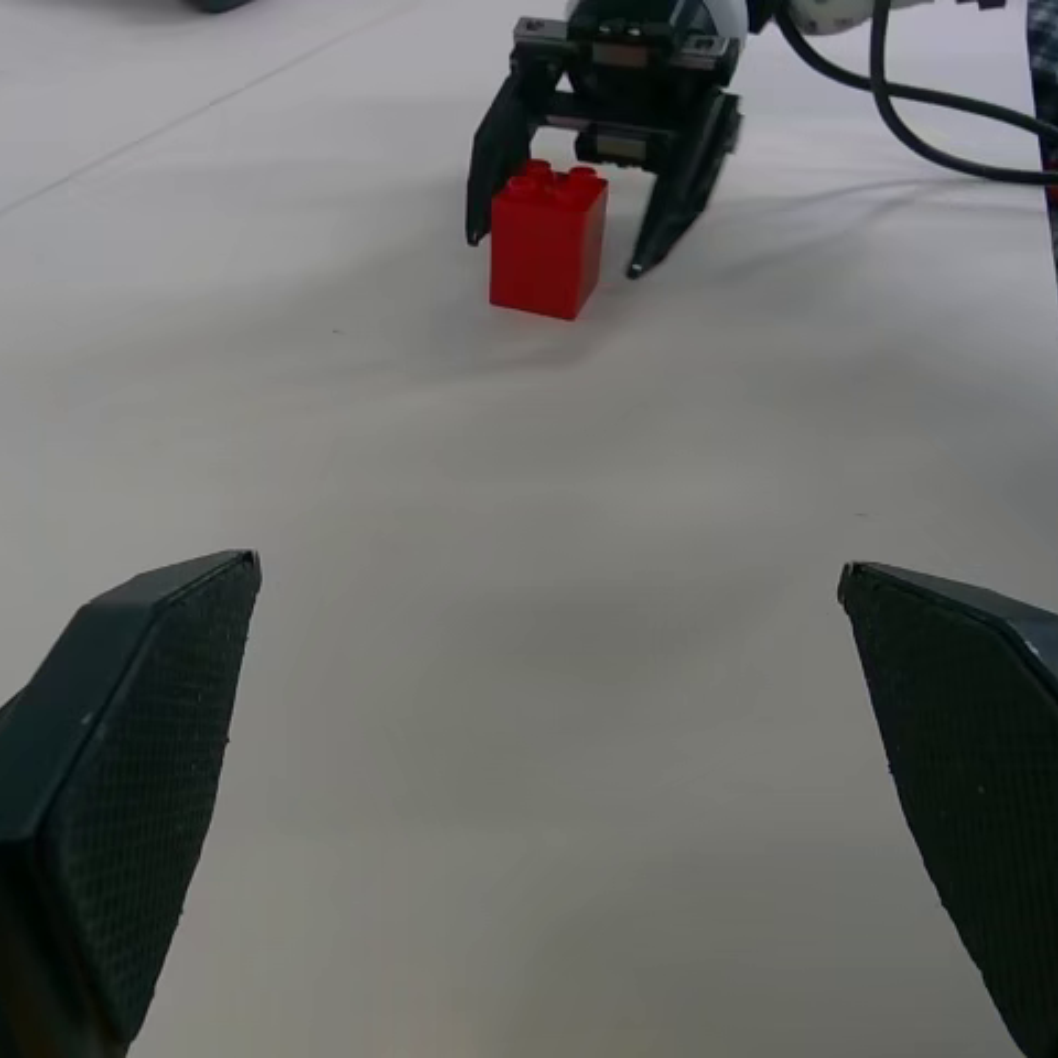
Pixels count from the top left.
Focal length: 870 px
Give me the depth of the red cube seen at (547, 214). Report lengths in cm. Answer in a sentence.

Seen from the camera, the red cube seen at (547, 214) lies at a depth of 27.6 centimetres.

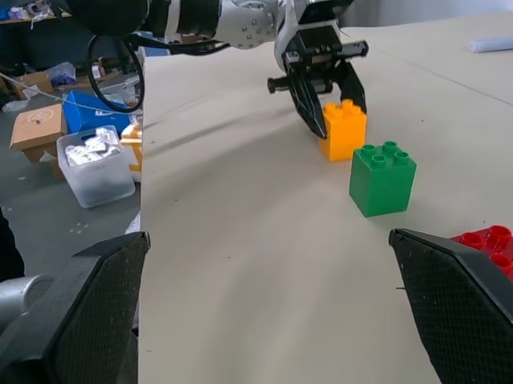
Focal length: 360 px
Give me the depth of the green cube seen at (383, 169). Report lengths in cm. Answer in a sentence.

Seen from the camera, the green cube seen at (383, 169) lies at a depth of 22.6 centimetres.

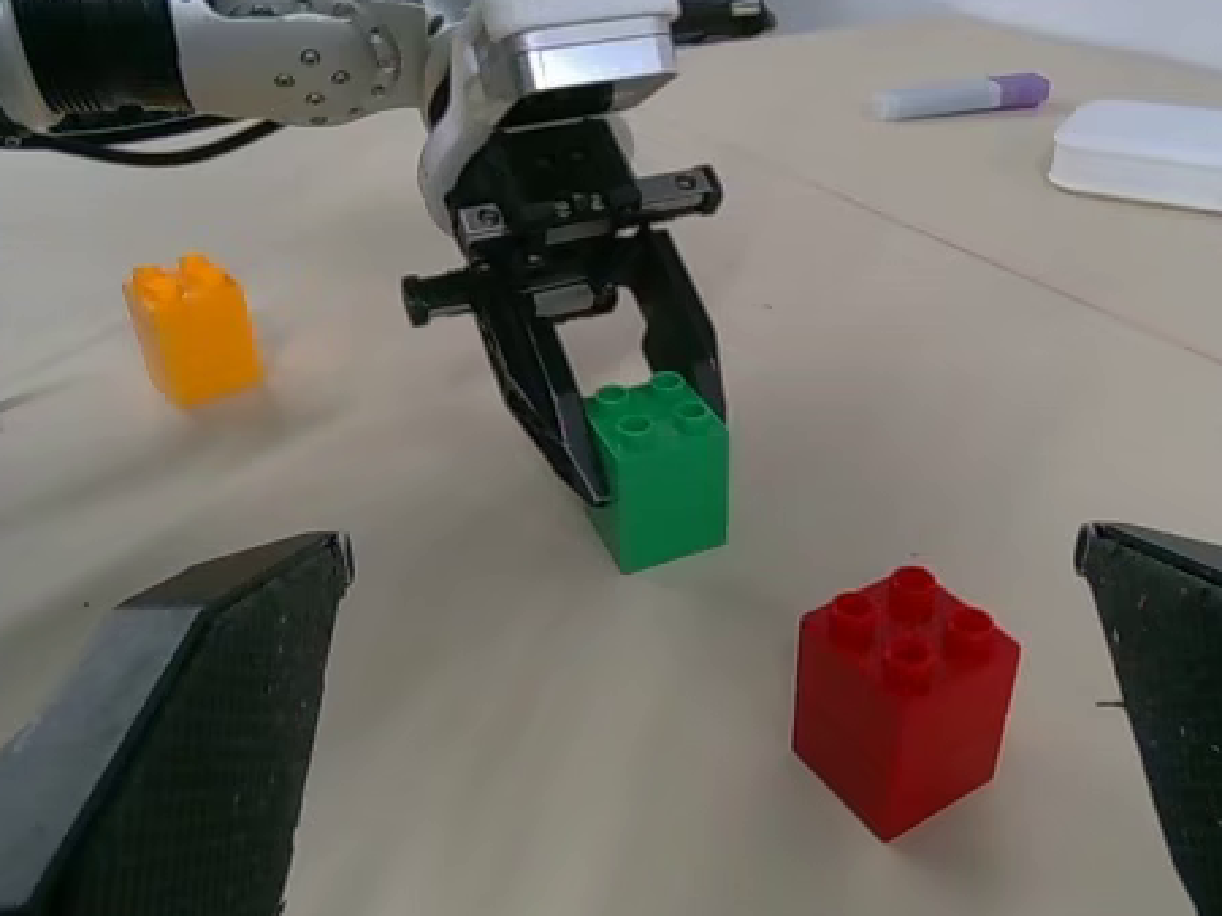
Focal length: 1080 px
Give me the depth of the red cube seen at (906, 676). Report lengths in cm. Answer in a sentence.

Seen from the camera, the red cube seen at (906, 676) lies at a depth of 19.7 centimetres.

